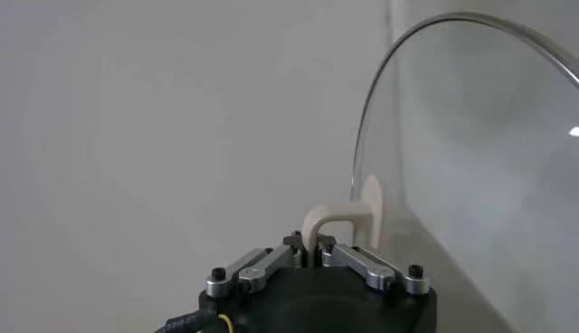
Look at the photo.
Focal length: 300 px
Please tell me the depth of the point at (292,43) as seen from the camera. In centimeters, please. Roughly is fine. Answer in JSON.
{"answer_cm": 53}
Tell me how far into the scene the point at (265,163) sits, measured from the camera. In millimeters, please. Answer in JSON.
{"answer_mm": 597}
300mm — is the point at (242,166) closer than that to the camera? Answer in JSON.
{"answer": false}
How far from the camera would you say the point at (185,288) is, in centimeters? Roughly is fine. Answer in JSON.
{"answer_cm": 69}
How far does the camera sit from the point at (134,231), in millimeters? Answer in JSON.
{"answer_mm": 643}
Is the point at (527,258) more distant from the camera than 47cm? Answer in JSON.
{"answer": false}
